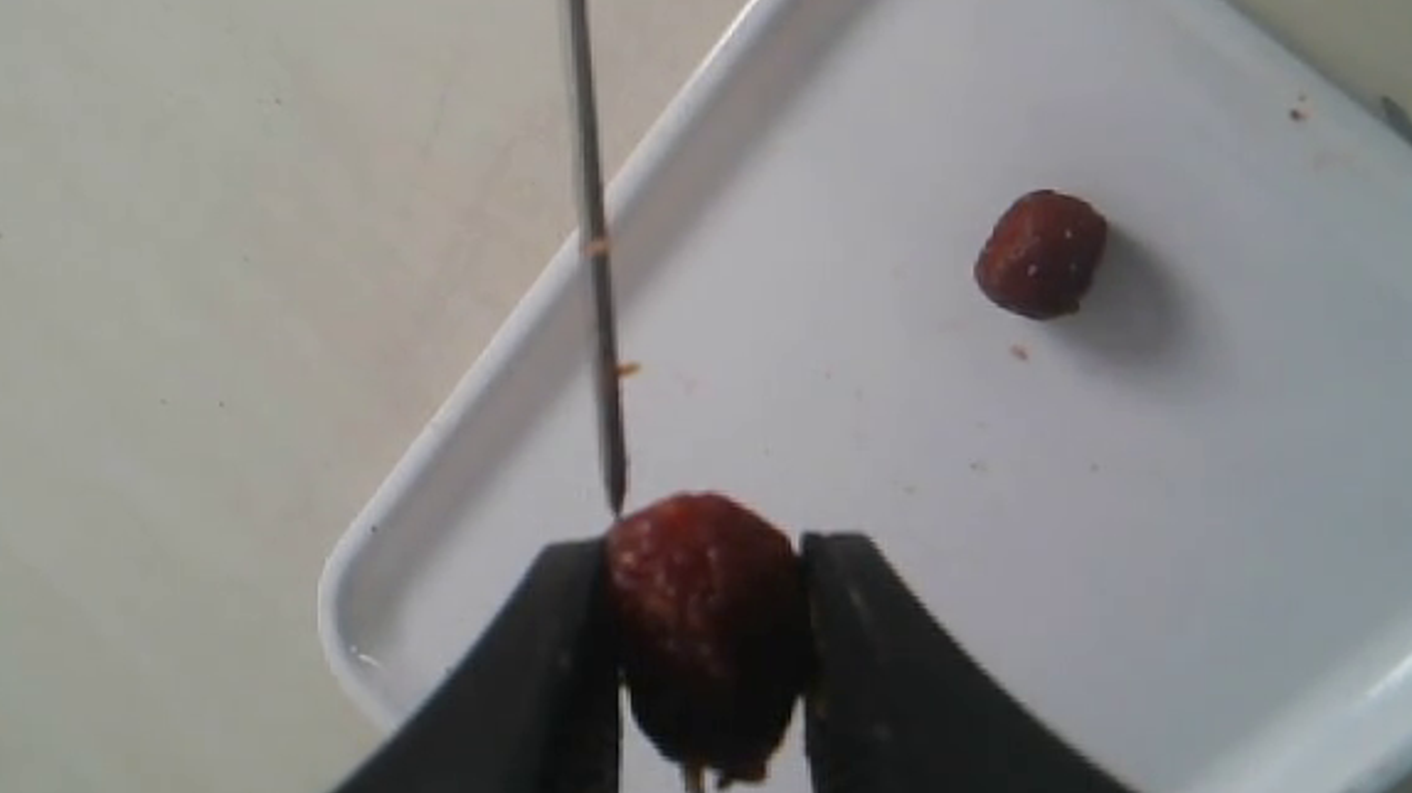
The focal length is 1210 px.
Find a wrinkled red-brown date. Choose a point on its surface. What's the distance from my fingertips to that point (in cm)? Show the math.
Where the fingertips would meet: at (704, 627), depth ≈ 12.0 cm
Wrinkled red-brown date: at (706, 579), depth ≈ 10.7 cm
Forward = object depth - fingertip depth = 10.7 - 12.0 = -1.3 cm
Right of the fingertips ≈ 0.0 cm
Down from the fingertips ≈ -0.7 cm
Distance = √(forward² + right² + down²) = √((-1.3)² + 0.0² + (-0.7)²) = 1.5 cm
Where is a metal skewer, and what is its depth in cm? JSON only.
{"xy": [570, 38], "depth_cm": 28.0}
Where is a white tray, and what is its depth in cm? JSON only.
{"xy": [1193, 520], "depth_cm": 24.5}
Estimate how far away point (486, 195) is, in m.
0.296
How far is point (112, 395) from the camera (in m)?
0.350
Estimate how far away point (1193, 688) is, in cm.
25.0
